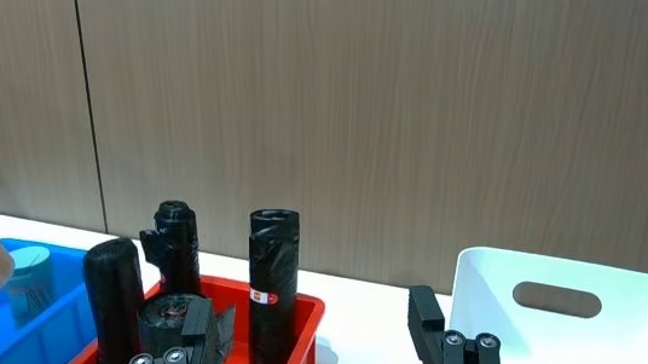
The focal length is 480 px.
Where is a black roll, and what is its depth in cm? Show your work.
Pixel: (275, 229)
Opposite edges: (250, 295), (294, 296)
Apparent span = √((294 - 250)² + (296 - 295)²) = 44 px
True span ≈ 4.0 cm
Depth = focal length · true span / apparent span = 480 · 4.0 / 44 = 43.6 cm
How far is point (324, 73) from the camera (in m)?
0.565
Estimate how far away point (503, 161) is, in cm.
53.2
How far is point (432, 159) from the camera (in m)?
0.556
